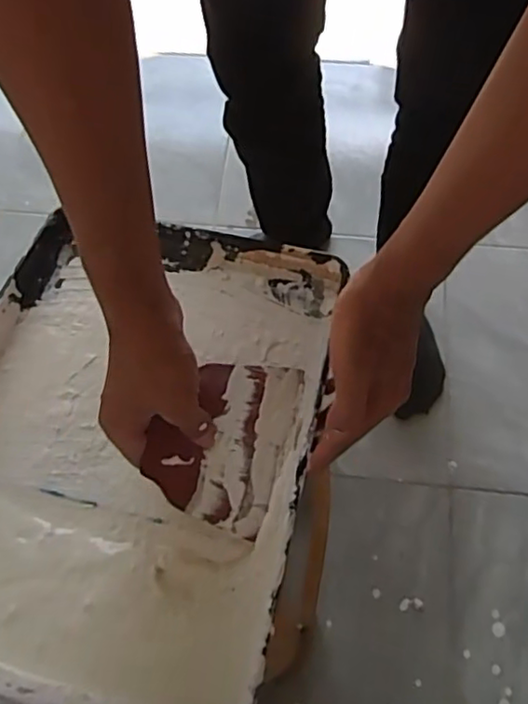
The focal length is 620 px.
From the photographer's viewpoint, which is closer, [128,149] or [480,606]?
[128,149]

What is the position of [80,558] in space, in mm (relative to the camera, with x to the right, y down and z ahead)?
(-130, 144, 465)

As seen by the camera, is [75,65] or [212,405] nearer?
[75,65]

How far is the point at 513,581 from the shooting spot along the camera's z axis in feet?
2.836

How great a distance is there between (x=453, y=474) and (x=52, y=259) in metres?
0.641

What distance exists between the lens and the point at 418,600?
0.867m

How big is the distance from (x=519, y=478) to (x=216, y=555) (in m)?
0.593

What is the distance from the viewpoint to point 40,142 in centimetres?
32.5

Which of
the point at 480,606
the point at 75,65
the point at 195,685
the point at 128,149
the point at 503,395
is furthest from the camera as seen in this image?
the point at 503,395

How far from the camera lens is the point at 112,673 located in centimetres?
43.6

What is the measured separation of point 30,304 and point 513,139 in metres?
0.409

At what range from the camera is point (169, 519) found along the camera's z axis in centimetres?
47.2

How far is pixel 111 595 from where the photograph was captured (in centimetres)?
45.1

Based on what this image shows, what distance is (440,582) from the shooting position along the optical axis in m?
0.872

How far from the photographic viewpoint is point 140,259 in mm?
373

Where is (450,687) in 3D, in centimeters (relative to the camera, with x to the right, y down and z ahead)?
(23.3, 41.3, 83.4)

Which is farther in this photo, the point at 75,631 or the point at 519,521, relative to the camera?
the point at 519,521

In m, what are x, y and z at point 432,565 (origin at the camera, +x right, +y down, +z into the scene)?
(0.228, 0.283, 0.880)

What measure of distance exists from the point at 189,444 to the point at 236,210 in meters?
0.689

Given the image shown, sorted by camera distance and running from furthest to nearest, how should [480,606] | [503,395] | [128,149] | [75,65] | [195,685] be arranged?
[503,395], [480,606], [195,685], [128,149], [75,65]

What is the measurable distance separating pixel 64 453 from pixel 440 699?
2.011 ft

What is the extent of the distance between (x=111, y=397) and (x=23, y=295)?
17.2 cm

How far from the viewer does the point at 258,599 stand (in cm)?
44.5
